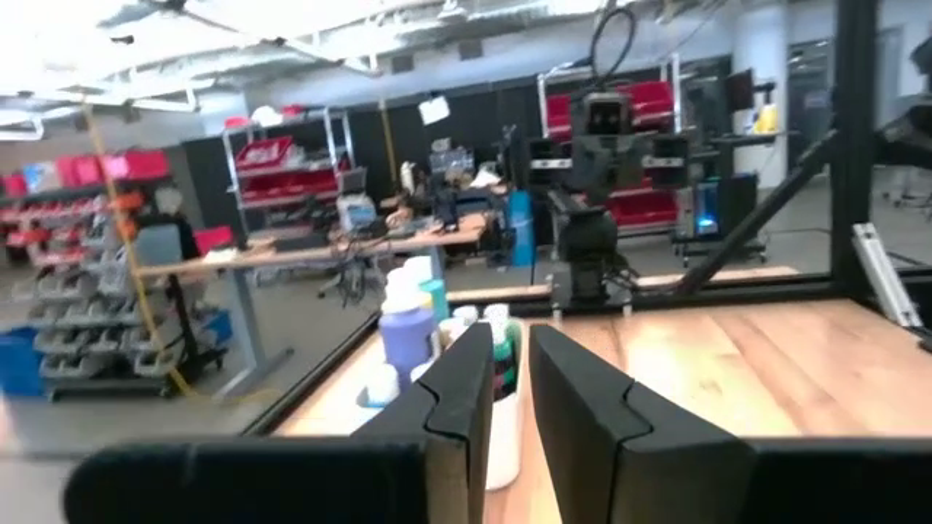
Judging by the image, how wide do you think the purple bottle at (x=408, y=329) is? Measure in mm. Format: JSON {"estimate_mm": 47}
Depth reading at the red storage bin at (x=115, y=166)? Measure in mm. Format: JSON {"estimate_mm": 2454}
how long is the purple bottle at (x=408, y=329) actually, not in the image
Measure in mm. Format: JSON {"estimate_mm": 73}
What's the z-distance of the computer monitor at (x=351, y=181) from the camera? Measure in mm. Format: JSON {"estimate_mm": 4434}
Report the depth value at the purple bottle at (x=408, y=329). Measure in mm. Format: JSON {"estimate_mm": 404}
